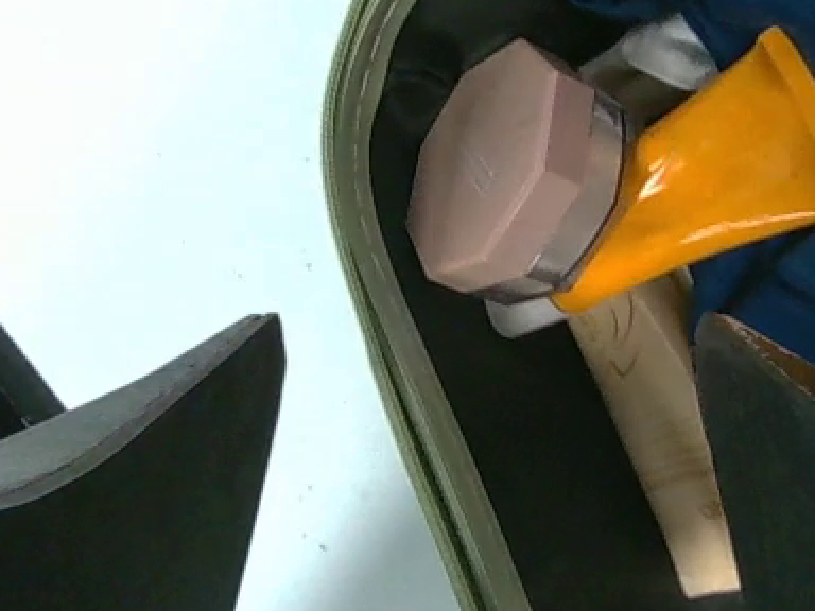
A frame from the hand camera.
If this photo is mirrored horizontally, which side of the orange tube at 707,177 will the luggage at 404,361 be on, right or left?
right
Suppose the orange tube at 707,177 stays put and the luggage at 404,361 is blown toward it. Would the luggage at 404,361 drift to the right in the photo?
yes
